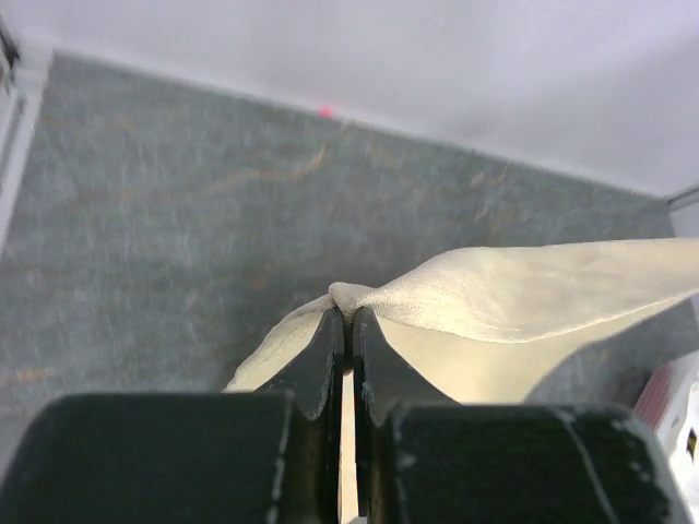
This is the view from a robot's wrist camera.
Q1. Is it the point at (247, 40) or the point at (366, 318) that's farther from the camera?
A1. point at (247, 40)

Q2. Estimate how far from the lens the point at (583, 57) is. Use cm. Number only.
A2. 54.8

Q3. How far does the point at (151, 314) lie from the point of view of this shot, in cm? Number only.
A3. 46.7

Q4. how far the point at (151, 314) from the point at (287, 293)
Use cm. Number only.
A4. 15.6

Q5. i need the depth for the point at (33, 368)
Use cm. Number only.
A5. 41.5

